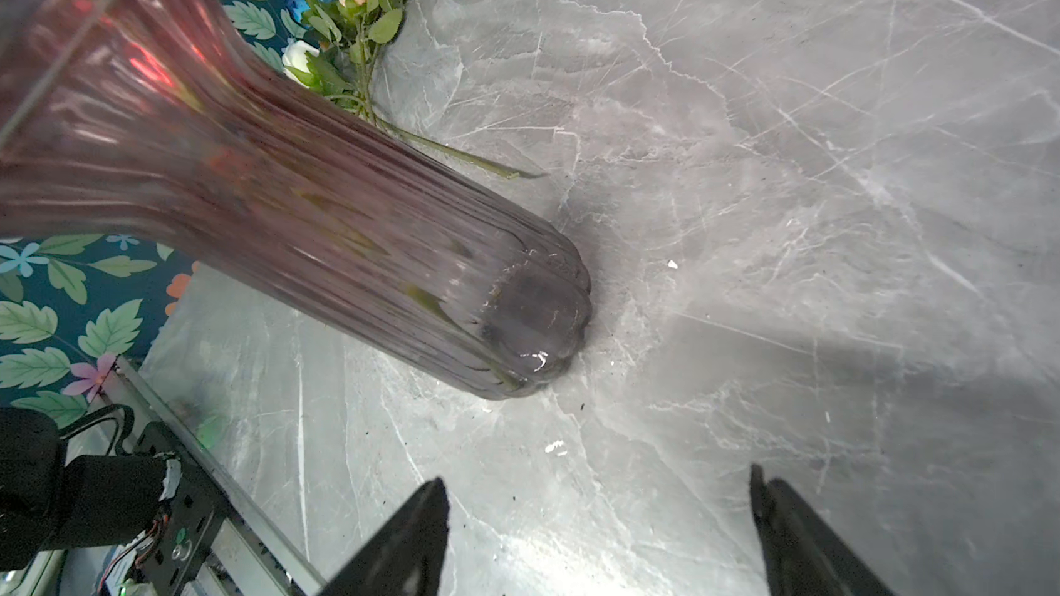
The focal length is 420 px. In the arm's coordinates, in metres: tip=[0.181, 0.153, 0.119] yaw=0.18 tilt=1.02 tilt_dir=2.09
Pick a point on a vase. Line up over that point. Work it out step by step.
Vase: pixel (143, 131)
Where the gripper would land: (715, 500)
Offset right in the picture ≈ -0.075 m
Offset up in the picture ≈ 0.070 m
Picture right, in the arm's axes = (cos(yaw), sin(yaw)) = (cos(0.18), sin(0.18)) = (0.984, 0.179)
Picture up, in the arm's axes = (-sin(yaw), cos(yaw)) = (-0.179, 0.984)
Move = offset right × picture right + offset up × picture up = -0.075 × (0.984, 0.179) + 0.070 × (-0.179, 0.984) = (-0.086, 0.055) m
New position = tip + move = (0.181, 0.153) + (-0.086, 0.055) = (0.095, 0.208) m
Length of the move = √((-0.086)² + 0.055²) = 0.102 m
Lined up before moving (within 0.02 m)? 0.102 ≥ 0.02, so no
